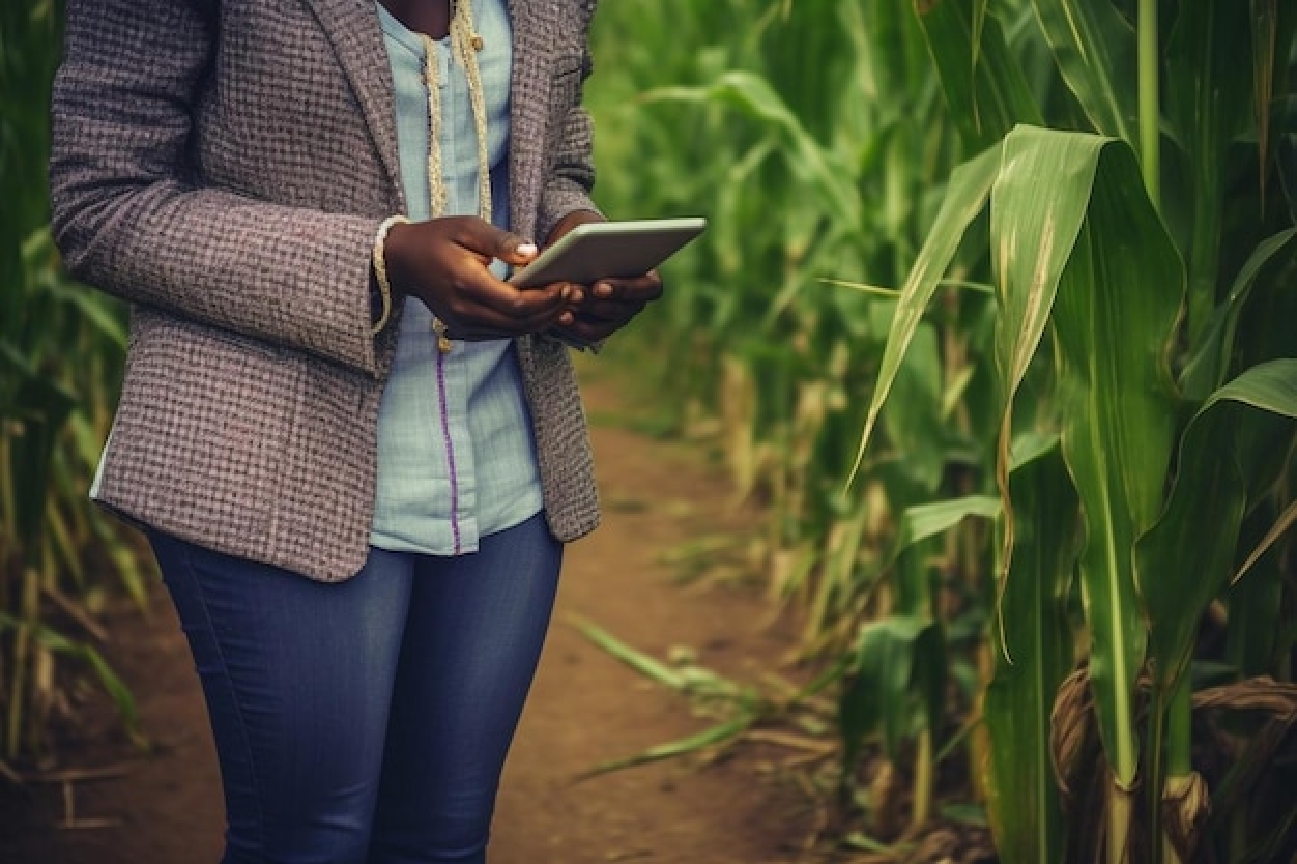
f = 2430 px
Depth to the long green leaf @ (1097, 371), please. Measure in metres. Just the number.
2.43
